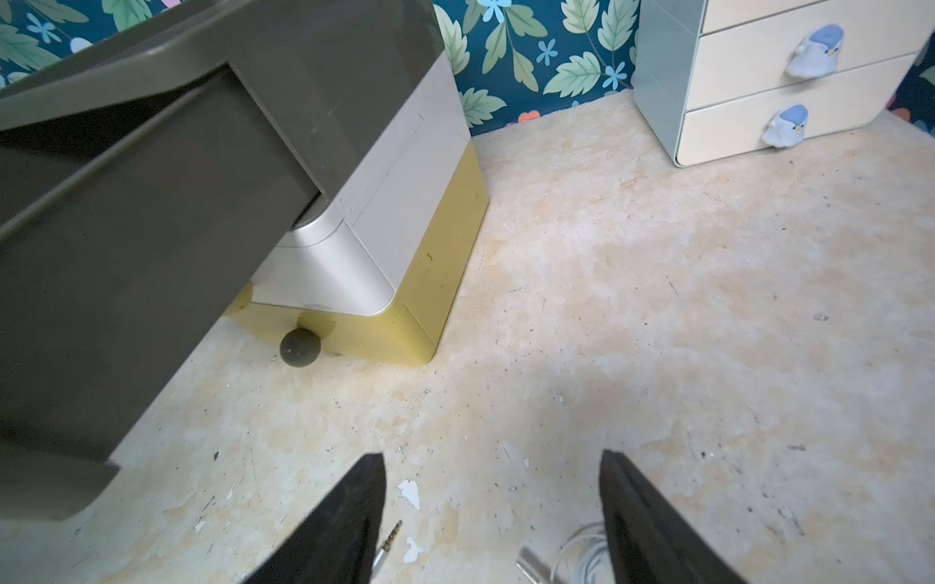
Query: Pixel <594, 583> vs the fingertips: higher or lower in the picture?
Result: Pixel <594, 583> is lower in the picture.
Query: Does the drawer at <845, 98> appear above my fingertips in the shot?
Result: Yes.
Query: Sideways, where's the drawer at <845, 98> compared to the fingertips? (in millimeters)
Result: The off-center distance of the drawer at <845, 98> from the gripper centerline is 310mm to the right.
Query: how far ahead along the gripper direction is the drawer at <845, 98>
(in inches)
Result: Looking down the gripper's axis, the fingertips are behind the drawer at <845, 98> by 10.2in.
